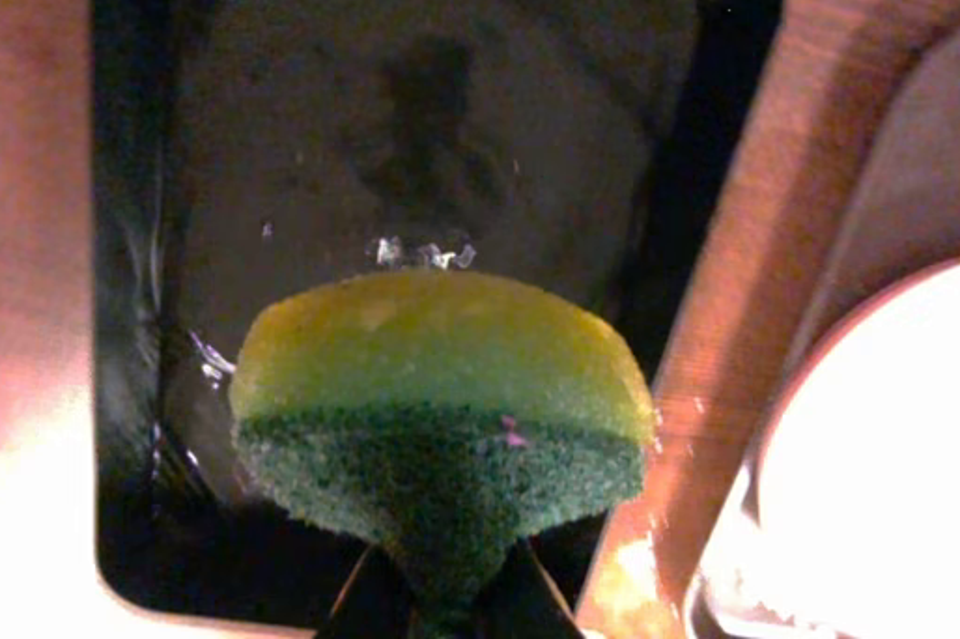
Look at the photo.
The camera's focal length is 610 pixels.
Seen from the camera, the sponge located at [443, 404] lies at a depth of 7 cm.
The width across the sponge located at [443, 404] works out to 5 cm.
